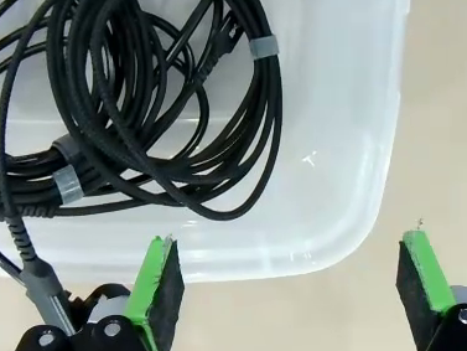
### Quick one: the spot at (352,205) or the spot at (363,263), which is farther out from the camera? Answer in JSON.
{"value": "spot at (363,263)"}

### Quick one: the spot at (300,39) or the spot at (222,232), which is farther out from the camera? Answer in JSON.
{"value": "spot at (222,232)"}

### Quick one: the spot at (152,48) or the spot at (75,65), which is farther out from the camera? Answer in JSON.
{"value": "spot at (152,48)"}

### Estimate the distance from the camera to the spot at (192,309). (in m) Answer in JSON.
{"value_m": 0.356}

### What is the direct line distance between the spot at (152,48) and the spot at (363,263)? (in m) Answer in JSON.
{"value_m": 0.236}

